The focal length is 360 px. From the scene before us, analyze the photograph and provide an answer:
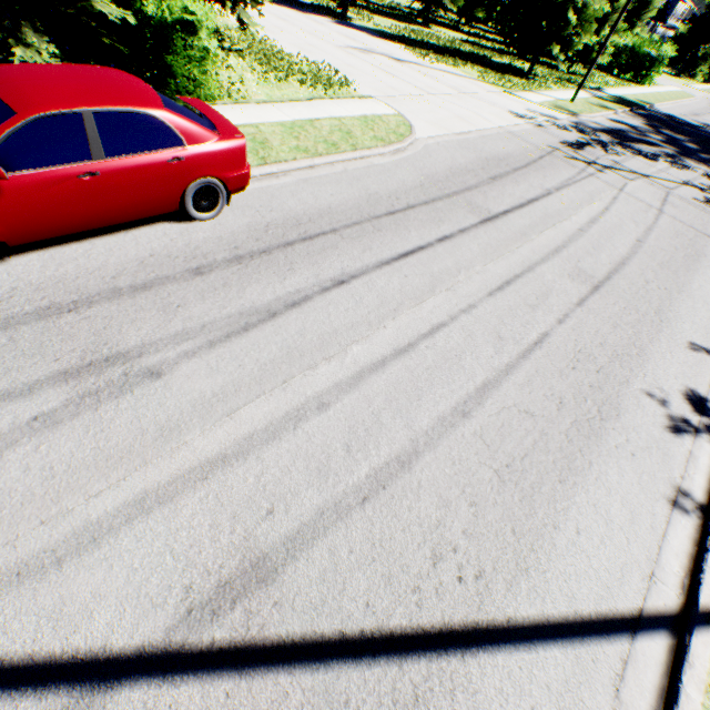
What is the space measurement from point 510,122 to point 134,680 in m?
18.0

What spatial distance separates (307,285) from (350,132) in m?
6.47

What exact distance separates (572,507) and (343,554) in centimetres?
263

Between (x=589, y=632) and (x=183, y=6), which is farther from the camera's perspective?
(x=183, y=6)

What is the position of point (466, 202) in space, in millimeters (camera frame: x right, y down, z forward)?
(2657, -3636, 8461)

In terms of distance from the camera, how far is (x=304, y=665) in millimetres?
2631

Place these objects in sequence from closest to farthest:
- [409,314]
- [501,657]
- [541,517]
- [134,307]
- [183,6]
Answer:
[501,657]
[541,517]
[134,307]
[409,314]
[183,6]

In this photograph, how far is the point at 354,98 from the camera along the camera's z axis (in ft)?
38.1

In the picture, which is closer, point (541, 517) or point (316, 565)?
point (316, 565)

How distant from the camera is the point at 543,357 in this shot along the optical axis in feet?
17.8

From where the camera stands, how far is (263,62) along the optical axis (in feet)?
40.0

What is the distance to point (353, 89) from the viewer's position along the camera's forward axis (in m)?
12.6

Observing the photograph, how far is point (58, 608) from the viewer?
2.54 meters

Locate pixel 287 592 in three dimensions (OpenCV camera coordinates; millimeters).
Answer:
(-545, 1934, 2885)

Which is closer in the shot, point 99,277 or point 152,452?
point 152,452

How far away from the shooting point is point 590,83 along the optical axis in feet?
88.3

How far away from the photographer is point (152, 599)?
2684mm

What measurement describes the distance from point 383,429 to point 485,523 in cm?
139

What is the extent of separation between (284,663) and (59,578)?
1.79 m

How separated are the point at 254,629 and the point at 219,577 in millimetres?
472

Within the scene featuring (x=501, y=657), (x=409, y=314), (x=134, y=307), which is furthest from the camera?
(x=409, y=314)

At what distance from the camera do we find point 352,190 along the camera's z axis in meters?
7.66

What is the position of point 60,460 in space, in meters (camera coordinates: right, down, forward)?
(-2.61, 0.94, 3.15)
